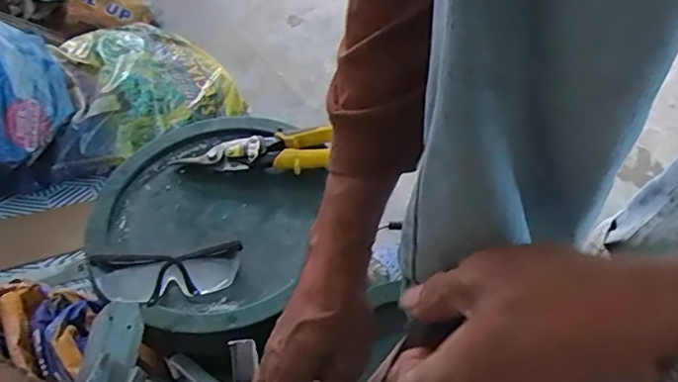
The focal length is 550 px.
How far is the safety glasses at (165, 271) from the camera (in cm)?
57.2
